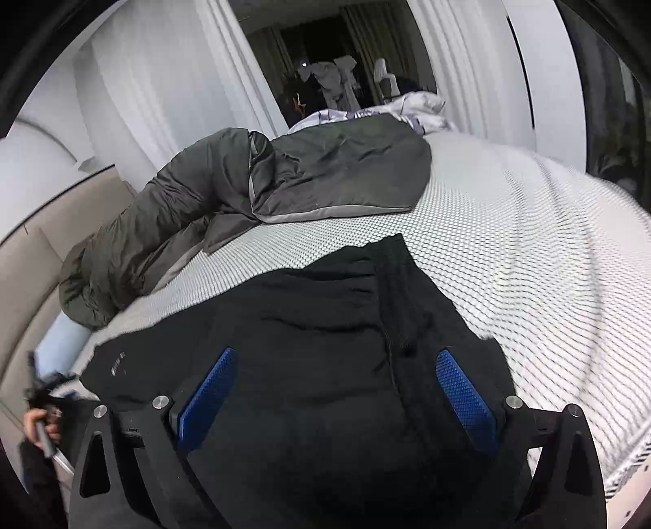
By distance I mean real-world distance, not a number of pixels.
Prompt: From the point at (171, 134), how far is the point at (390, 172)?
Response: 1980 mm

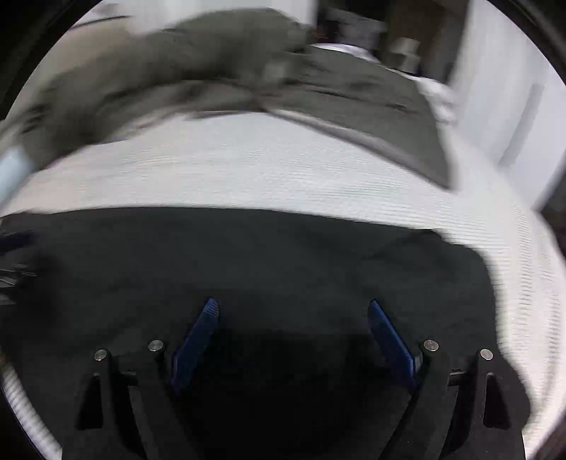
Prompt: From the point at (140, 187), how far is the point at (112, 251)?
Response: 124 mm

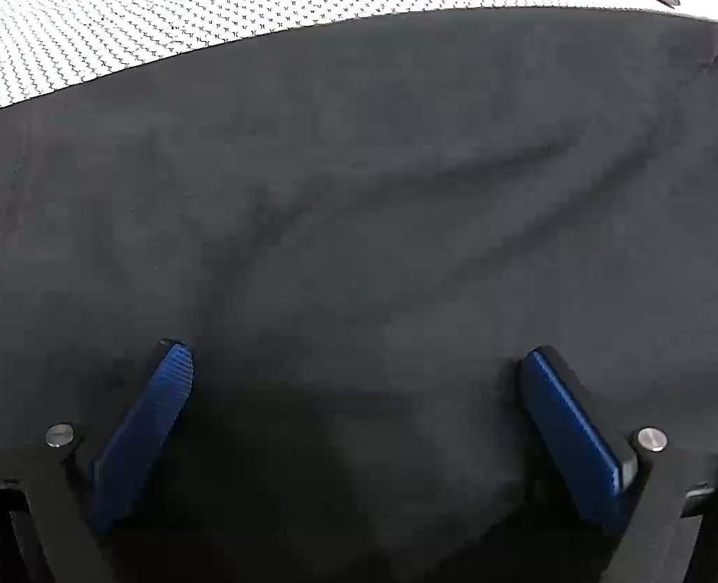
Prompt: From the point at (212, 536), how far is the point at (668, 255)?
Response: 185 mm

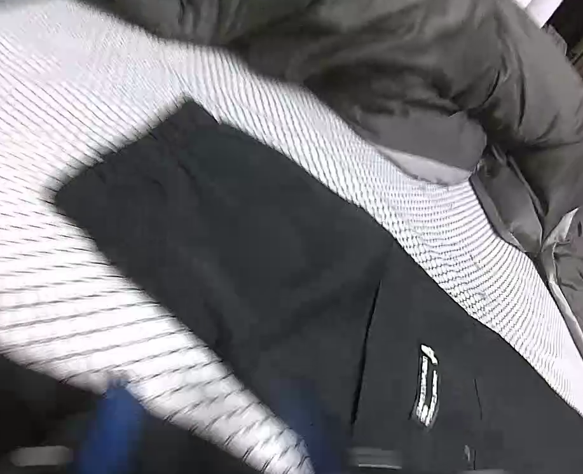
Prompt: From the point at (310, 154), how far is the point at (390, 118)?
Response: 179 mm

